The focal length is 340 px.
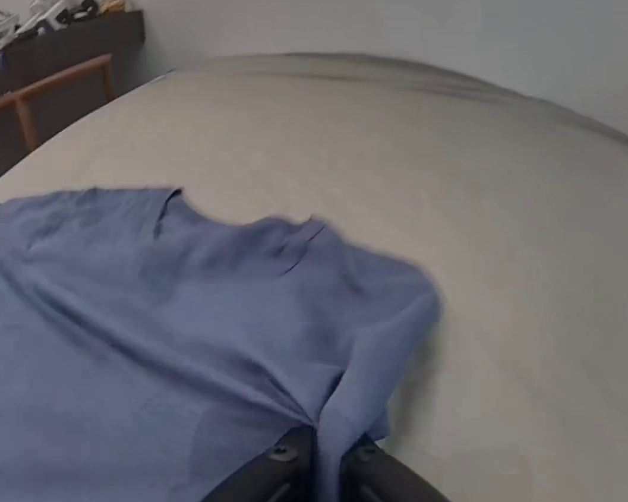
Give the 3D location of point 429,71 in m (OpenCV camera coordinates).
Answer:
(0.356, -0.579, 0.945)

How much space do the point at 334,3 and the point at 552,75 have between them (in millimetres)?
785

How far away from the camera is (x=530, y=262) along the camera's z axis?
0.296 m

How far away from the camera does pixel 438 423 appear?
0.181 metres

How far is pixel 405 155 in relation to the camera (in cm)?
45.7

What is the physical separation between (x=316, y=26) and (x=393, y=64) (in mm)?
298

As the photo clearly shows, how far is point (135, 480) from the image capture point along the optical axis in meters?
0.136

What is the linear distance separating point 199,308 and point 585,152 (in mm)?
842

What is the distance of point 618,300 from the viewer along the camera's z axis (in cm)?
26.0

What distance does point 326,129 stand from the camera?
20.40 inches

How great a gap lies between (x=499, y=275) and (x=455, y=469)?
18.6cm

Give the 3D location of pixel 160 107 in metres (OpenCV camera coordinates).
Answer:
(-0.327, -0.311, 0.641)

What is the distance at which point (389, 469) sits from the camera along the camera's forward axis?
0.076 meters

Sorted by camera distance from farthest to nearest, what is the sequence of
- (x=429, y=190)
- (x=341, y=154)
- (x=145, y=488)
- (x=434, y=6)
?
(x=434, y=6)
(x=341, y=154)
(x=429, y=190)
(x=145, y=488)

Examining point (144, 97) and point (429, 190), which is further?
point (144, 97)

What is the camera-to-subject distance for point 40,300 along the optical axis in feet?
0.727

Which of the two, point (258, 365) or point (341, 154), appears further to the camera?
point (341, 154)

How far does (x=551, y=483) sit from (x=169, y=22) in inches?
61.16

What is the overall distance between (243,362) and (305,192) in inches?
8.95

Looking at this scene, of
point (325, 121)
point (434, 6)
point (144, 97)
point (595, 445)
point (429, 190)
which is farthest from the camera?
point (434, 6)

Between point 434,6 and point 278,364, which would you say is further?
point 434,6

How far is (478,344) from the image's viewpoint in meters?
0.225

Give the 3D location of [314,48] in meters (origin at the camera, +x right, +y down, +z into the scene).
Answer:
(-0.004, -0.711, 1.055)
